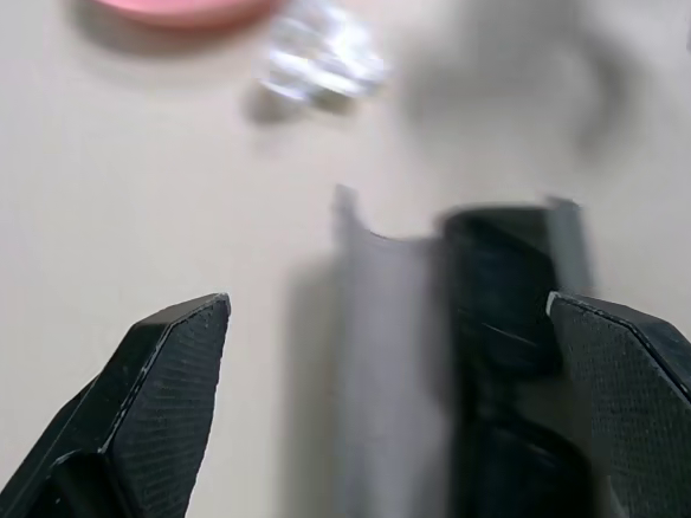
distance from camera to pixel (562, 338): 3.8 inches.
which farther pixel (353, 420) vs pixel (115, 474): Pixel (353, 420).
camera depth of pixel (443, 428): 6.4 inches.
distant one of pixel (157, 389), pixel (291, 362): Pixel (291, 362).
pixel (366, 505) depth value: 6.4 inches.
